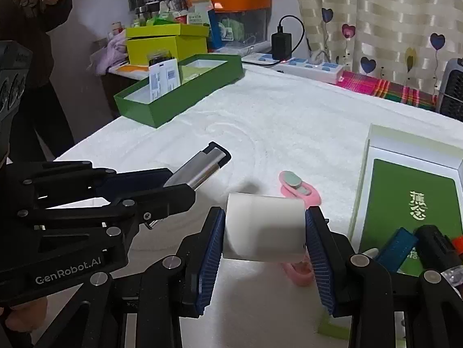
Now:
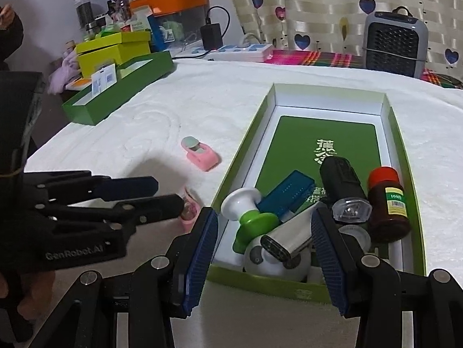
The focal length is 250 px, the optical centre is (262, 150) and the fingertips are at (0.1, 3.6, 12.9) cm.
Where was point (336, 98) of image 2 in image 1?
[425, 149]
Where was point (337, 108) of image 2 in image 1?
[424, 157]
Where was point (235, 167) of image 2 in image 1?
[354, 221]
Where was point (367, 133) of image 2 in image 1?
[448, 188]
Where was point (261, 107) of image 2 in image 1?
[367, 152]
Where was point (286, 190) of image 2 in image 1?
[395, 247]
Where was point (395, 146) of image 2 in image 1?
out of view
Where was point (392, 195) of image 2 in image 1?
out of view
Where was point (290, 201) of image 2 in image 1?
[400, 259]
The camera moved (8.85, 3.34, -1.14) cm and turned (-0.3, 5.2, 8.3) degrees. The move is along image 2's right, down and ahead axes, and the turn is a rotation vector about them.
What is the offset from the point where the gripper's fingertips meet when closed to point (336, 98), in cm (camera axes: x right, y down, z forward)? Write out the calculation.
Match in image 1: (425, 149)
Lens distortion: too large to triangulate
Depth by eye ≈ 30.0 cm
Right of the camera ≈ 9.3 cm
Down from the camera ≈ -6.5 cm
Offset = (right, down, depth) − fingertips = (9.3, -6.5, 30.0) − (0.1, 3.6, 12.9) = (9.2, -10.1, 17.1) cm
Would the fingertips close on that exact spot? no
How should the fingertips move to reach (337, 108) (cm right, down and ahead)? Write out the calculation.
Match in image 1: (424, 157)
Lens distortion: too large to triangulate
Depth by eye ≈ 30.6 cm
Right of the camera ≈ 9.6 cm
Down from the camera ≈ -5.4 cm
Offset = (right, down, depth) − fingertips = (9.6, -5.4, 30.6) − (0.1, 3.6, 12.9) = (9.5, -9.0, 17.7) cm
Would the fingertips close on that exact spot? no
